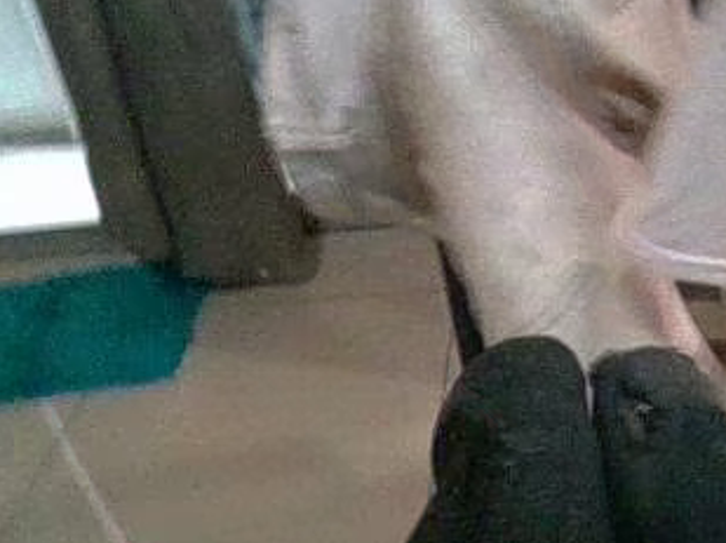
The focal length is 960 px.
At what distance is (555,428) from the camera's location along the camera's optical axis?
73 millimetres

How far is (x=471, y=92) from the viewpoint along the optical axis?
44.5 centimetres

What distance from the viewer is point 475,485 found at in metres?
0.068

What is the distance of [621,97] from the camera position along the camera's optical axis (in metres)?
0.465

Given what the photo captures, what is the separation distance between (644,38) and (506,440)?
0.435 meters

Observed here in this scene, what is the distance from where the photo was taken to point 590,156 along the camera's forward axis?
18.25 inches

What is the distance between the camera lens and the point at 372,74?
47.6cm

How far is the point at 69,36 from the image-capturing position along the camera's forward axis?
133.0cm

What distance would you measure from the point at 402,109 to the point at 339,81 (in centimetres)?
3.6

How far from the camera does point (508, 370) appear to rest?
83 millimetres

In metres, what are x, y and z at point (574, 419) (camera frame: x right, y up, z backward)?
(0.017, -0.012, -0.075)

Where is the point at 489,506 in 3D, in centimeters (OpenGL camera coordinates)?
(0.9, -1.7, -6.5)

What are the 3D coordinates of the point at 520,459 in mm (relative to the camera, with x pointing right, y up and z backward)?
(12, -14, -69)

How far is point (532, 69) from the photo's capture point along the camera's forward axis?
452 mm
